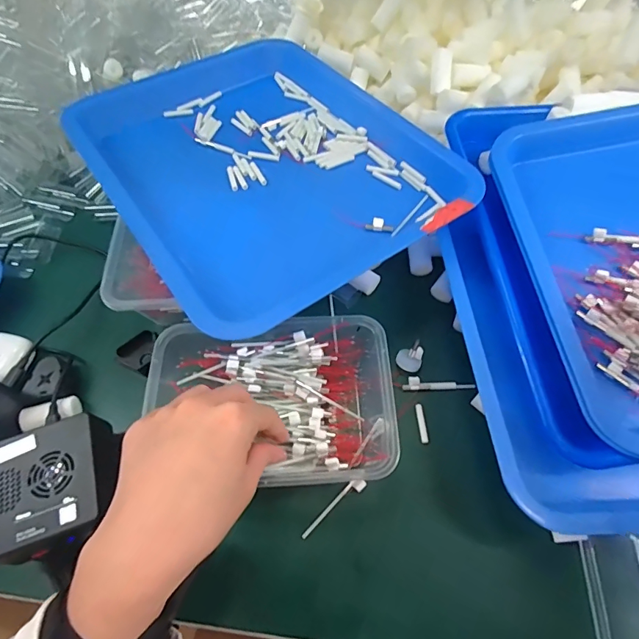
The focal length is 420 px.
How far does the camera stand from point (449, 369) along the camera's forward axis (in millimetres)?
361

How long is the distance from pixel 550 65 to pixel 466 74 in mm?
86

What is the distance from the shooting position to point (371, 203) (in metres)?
0.371

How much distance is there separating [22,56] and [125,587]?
55.4 centimetres

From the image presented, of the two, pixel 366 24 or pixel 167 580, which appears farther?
pixel 366 24

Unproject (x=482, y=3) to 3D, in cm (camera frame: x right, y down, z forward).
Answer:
(17.4, -33.8, 45.1)

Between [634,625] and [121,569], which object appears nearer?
[121,569]

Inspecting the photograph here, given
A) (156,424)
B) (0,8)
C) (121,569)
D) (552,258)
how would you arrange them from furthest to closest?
(0,8) > (552,258) > (156,424) > (121,569)

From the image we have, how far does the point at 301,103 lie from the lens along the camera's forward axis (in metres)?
0.455

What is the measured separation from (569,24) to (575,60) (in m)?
0.052

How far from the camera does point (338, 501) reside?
0.312 metres

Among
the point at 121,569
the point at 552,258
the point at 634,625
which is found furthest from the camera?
the point at 552,258

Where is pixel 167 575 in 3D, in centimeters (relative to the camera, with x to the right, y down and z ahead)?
(-7.1, 11.9, 19.7)

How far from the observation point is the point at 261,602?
0.280 metres

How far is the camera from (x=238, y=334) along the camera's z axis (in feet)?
0.900

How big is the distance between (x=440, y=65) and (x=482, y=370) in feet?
1.046

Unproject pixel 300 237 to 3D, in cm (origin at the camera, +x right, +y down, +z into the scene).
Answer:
(-1.5, -6.8, 34.9)

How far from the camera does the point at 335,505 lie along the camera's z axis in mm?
311

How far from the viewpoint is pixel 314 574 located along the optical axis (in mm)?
290

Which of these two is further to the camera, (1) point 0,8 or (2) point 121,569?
(1) point 0,8

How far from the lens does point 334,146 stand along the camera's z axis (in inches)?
16.24

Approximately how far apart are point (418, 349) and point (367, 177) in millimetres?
165

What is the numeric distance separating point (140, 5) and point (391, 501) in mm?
618
